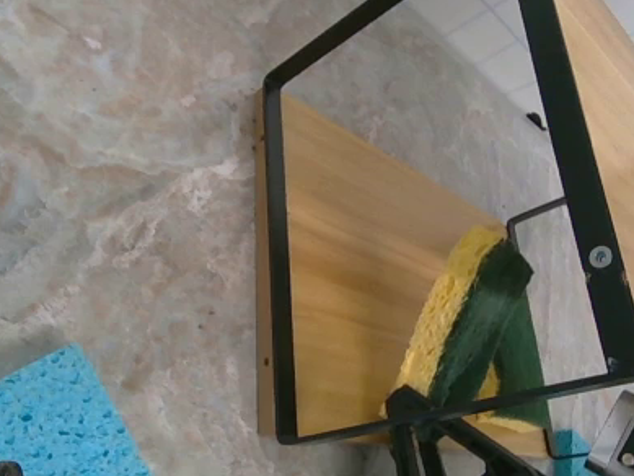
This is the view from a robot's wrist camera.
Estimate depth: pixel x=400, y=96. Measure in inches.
About 20.2 inches.
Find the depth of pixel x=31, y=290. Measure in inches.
Around 9.5 inches.
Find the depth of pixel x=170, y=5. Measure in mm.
Somewhere near 352 millimetres.
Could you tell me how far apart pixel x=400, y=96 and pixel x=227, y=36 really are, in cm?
The distance is about 17.9 centimetres.
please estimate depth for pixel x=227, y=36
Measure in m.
It's roughly 0.380 metres from the lens.
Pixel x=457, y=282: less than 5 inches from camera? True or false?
false
